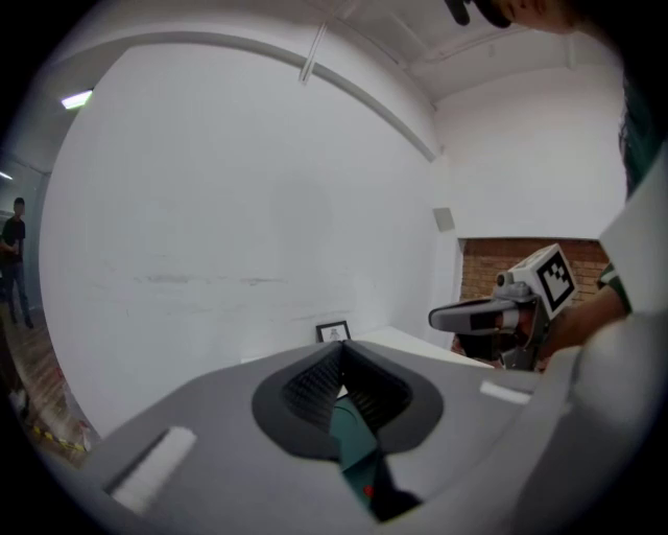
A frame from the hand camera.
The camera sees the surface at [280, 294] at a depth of 53 cm.
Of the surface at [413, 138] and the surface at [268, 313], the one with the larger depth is the surface at [413, 138].
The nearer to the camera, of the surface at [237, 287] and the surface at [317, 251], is the surface at [237, 287].
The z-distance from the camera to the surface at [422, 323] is 114 cm.
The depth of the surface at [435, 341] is 116 cm.
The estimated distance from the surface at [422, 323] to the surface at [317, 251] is 108 cm.
